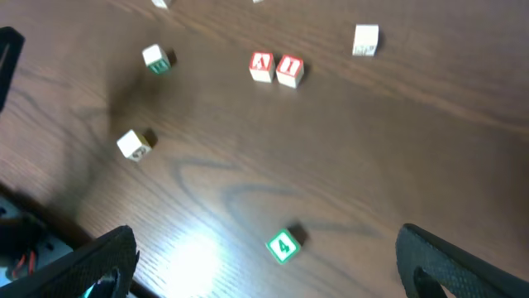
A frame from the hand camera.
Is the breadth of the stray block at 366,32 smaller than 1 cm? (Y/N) N
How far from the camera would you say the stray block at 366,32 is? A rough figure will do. 37 cm
